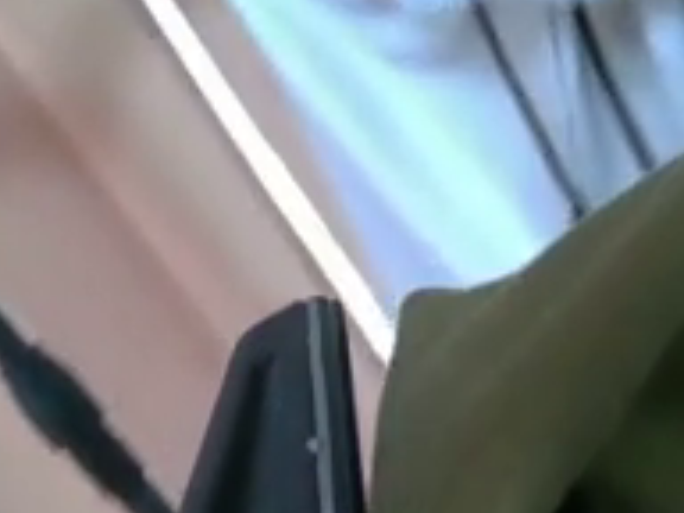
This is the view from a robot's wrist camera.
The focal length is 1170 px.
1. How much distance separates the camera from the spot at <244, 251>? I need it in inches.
35.7 in
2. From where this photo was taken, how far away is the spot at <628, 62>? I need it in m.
0.438 m
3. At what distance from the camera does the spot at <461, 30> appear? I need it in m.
0.504 m
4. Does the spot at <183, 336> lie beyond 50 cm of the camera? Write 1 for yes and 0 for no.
1
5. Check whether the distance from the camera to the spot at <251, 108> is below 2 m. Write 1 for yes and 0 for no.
1
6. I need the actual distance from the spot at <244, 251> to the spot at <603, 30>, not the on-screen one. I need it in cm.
50.7 cm
